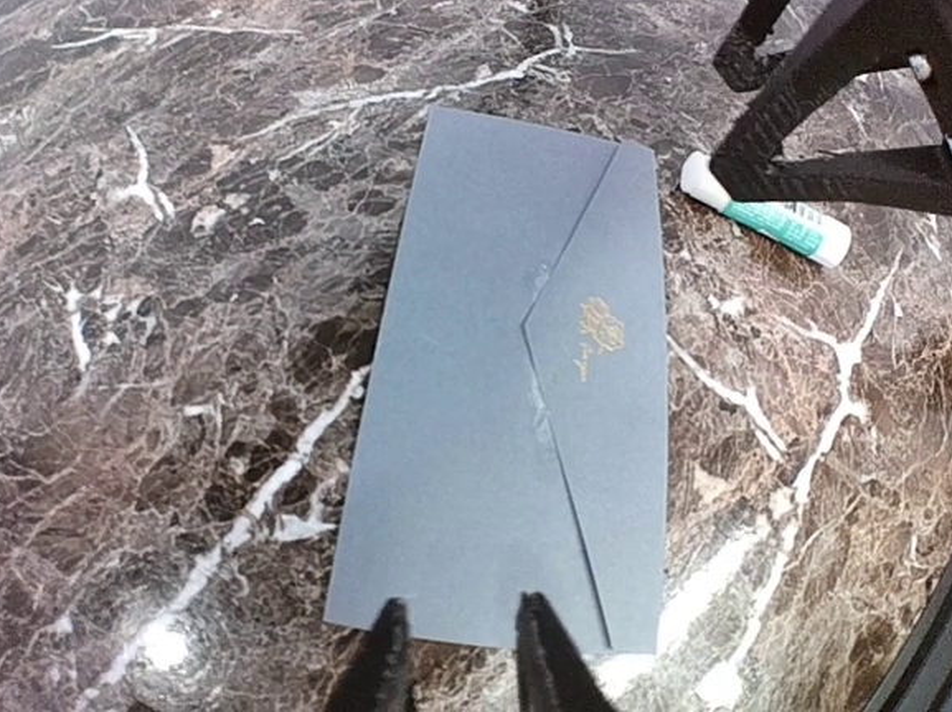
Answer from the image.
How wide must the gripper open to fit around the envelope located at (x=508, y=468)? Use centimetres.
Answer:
10.8 centimetres
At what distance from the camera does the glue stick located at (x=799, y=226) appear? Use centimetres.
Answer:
22.5 centimetres
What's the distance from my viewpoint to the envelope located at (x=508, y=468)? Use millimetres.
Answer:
183 millimetres
